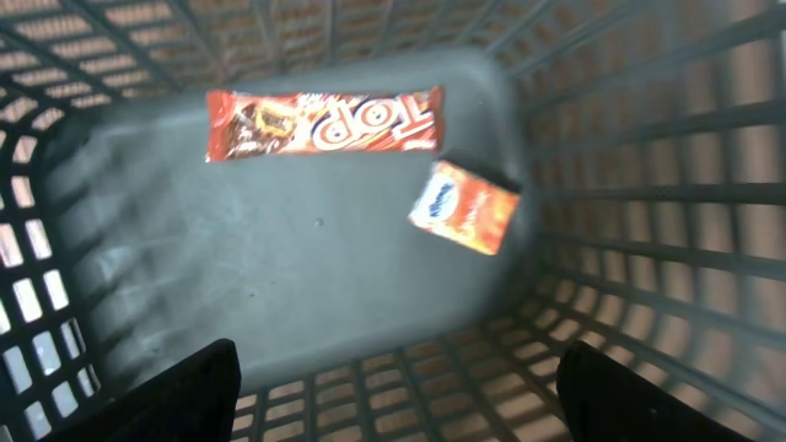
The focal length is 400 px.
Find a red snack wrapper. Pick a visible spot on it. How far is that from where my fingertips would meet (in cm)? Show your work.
Where the fingertips would meet: pixel (391, 362), depth ~ 9.5 cm
Red snack wrapper: pixel (299, 123), depth ~ 29.3 cm
Forward = object depth - fingertip depth = 29.3 - 9.5 = 19.8 cm
Right of the fingertips ~ -7.0 cm
Down from the fingertips ~ -10.6 cm
Total distance = sqrt(forward**2 + right**2 + down**2) = sqrt(19.8**2 + (-7.0)**2 + (-10.6)**2) = 23.5 cm
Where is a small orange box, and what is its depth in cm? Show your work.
Pixel: (464, 208)
Opposite edges: (425, 190), (506, 228)
Apparent size = sqrt((506 - 425)**2 + (228 - 190)**2) = 89 px
Physical size ~ 7.2 cm
Depth = focal length * physical size / apparent size = 400 * 7.2 / 89 = 32.4 cm
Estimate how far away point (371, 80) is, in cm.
31.6
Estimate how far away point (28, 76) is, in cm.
21.3
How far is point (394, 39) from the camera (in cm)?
28.2
